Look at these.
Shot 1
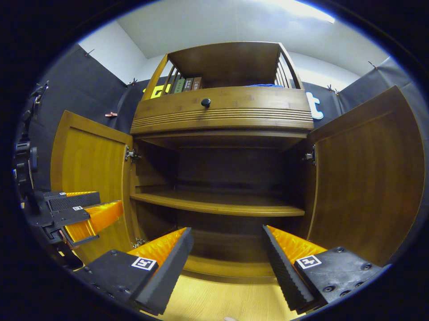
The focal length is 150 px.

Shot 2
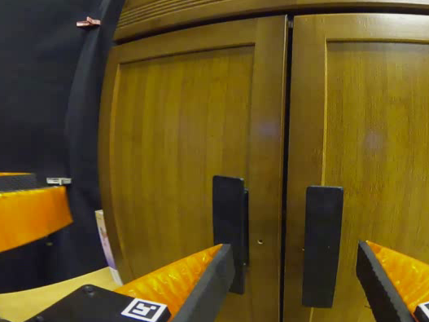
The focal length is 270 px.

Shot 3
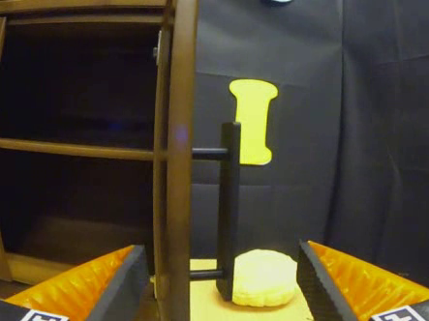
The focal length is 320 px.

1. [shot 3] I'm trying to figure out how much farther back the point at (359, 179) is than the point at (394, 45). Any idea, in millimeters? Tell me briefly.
Roughly 186 millimeters.
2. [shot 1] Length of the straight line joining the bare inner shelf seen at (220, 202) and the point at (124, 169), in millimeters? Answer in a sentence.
They're about 338 millimeters apart.
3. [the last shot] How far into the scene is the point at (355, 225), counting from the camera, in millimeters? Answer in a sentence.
It's 1018 millimeters away.
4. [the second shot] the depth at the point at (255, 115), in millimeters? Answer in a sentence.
It's roughly 245 millimeters from the lens.
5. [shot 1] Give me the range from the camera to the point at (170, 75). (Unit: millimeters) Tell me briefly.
About 670 millimeters.
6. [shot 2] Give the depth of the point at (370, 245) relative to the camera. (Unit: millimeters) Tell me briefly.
Roughly 127 millimeters from the viewpoint.
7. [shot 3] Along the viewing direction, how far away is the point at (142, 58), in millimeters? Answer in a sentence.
I'd estimate 755 millimeters.
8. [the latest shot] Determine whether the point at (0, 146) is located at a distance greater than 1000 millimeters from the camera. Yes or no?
No.
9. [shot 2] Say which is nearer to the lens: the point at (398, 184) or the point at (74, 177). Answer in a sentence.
The point at (398, 184) is nearer.
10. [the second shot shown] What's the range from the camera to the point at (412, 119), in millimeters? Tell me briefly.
170 millimeters or so.
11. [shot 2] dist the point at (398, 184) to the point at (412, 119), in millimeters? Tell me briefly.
Around 66 millimeters.
